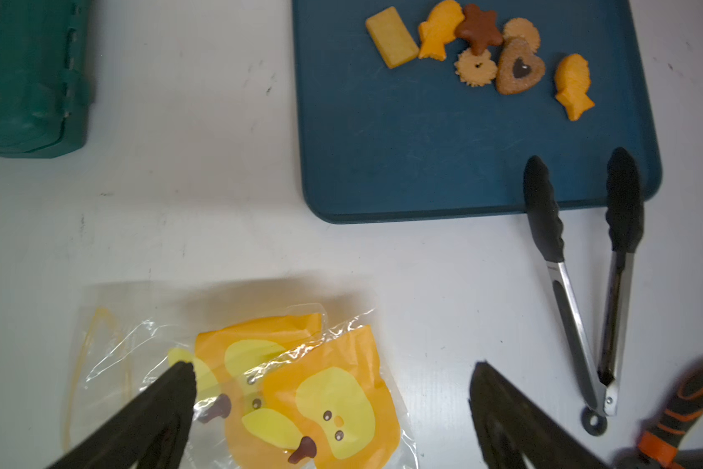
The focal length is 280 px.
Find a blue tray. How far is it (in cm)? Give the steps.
Position in the image: (418, 145)
Edge pixels: (297, 97), (644, 79)
Apparent span = √((644 − 297)² + (97 − 79)²) = 347 px
Actual span ≈ 38.0 cm
Distance = focal length × actual span / apparent span = 280 × 38.0 / 347 = 30.7 cm
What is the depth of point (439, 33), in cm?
28.6
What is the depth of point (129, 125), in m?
0.271
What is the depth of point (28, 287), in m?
0.248
